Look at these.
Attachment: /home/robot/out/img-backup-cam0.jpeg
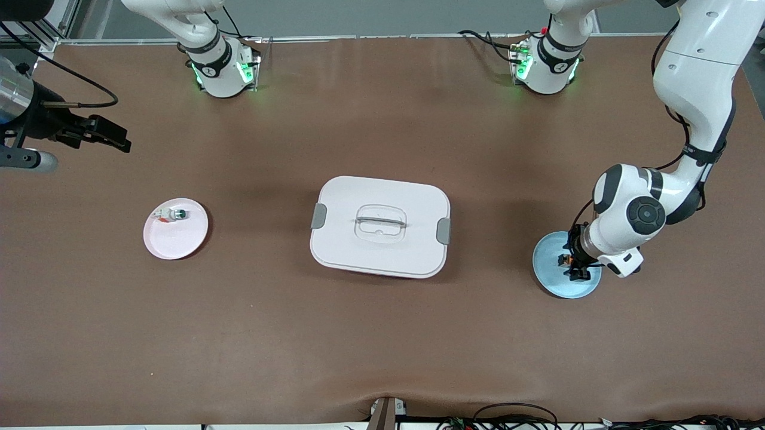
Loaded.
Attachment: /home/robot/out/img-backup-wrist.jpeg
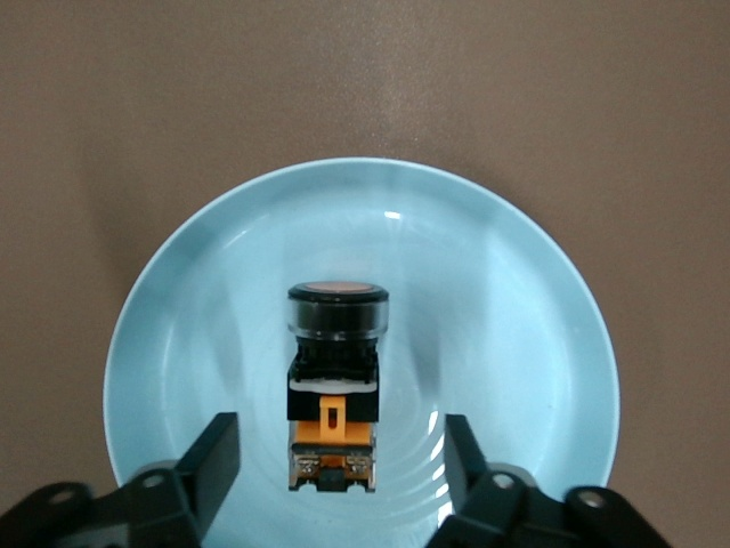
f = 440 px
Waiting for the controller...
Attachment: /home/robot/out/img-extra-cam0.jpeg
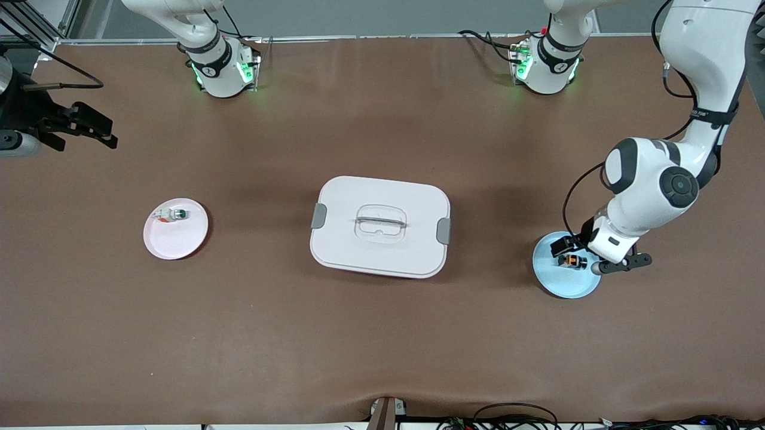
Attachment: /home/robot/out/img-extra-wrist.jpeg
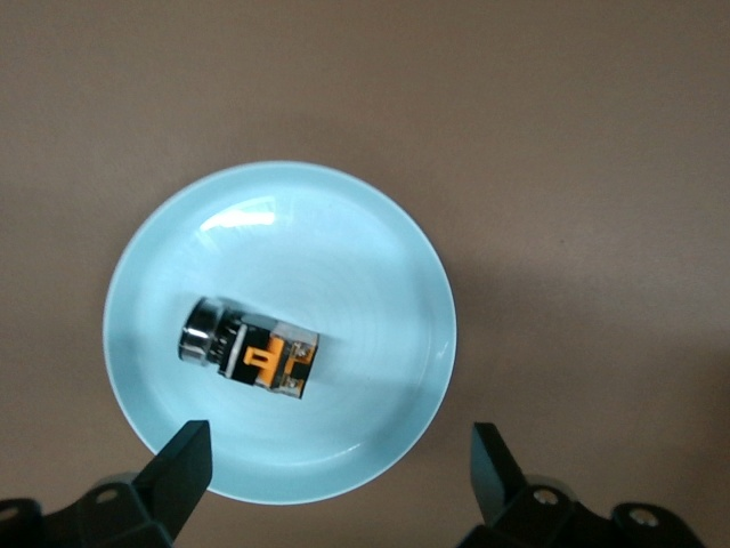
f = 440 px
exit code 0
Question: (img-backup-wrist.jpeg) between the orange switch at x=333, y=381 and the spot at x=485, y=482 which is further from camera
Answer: The orange switch at x=333, y=381

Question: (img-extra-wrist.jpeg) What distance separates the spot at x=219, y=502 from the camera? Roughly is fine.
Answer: Around 260 mm

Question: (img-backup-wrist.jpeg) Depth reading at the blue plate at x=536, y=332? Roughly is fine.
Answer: Around 167 mm

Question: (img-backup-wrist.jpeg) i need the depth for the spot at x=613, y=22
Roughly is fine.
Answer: Around 159 mm

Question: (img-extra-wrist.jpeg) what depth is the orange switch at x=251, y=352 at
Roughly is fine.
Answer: Around 215 mm

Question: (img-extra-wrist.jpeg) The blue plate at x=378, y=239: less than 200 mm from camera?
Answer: No

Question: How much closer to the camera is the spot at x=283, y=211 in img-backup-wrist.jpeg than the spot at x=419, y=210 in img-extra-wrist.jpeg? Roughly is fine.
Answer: 93 mm

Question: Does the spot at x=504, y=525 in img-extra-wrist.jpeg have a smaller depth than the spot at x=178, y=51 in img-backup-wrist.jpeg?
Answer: Yes

